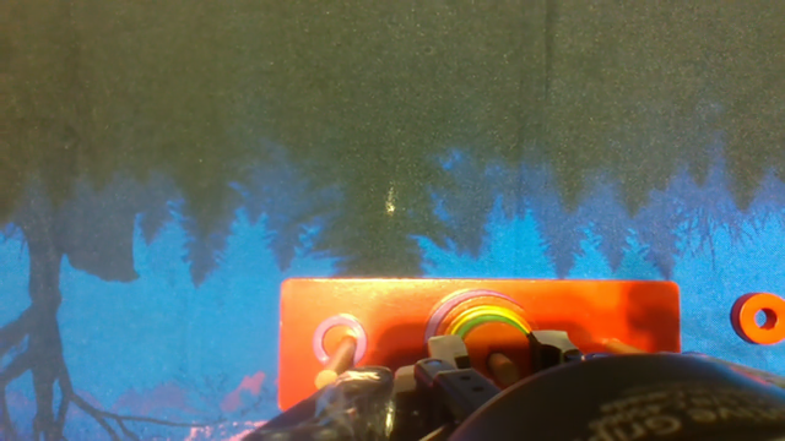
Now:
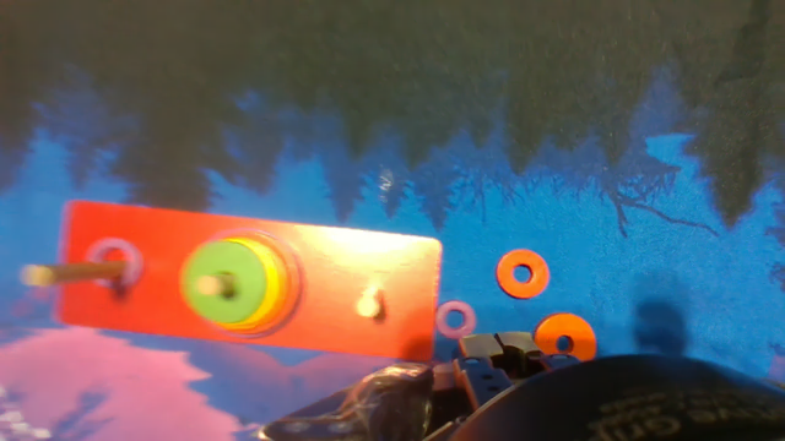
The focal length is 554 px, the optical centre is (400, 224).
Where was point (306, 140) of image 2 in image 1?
[516, 195]
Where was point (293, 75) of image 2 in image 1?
[497, 128]
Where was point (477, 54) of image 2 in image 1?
[687, 90]
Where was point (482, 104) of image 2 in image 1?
[698, 142]
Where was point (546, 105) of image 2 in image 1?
[764, 137]
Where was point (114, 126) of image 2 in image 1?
[316, 199]
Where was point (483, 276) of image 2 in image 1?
[720, 323]
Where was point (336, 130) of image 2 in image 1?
[548, 182]
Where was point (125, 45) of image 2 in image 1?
[319, 113]
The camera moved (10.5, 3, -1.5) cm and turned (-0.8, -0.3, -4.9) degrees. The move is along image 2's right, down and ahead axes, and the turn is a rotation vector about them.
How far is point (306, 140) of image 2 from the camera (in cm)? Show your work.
Same point in image 1: (516, 195)
Lens distortion: small
With the camera's turn undone = (516, 195) rotated by (0.8, 0.3, 4.9) degrees = (521, 197)
Disparity in x = 521 - 306 = 215 px
Pixels from centre = 521 - 400 = 121 px
Depth = (focal length * move right - pixels from centre * move ahead) / disparity = (554 * 10.5 - 121 * (-1.5)) / 215 = (5817 - (-181.5)) / 215 = 5998.5 / 215 = 27.9 cm
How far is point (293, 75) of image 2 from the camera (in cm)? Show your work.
Same point in image 1: (497, 128)
Lens distortion: small
With the camera's turn undone = (497, 128) rotated by (0.8, 0.3, 4.9) degrees = (508, 129)
Disparity in x = 508 - 293 = 215 px
Pixels from centre = 508 - 400 = 108 px
Depth = (focal length * move right - pixels from centre * move ahead) / disparity = (554 * 10.5 - 108 * (-1.5)) / 215 = (5817 - (-162)) / 215 = 5979 / 215 = 27.8 cm
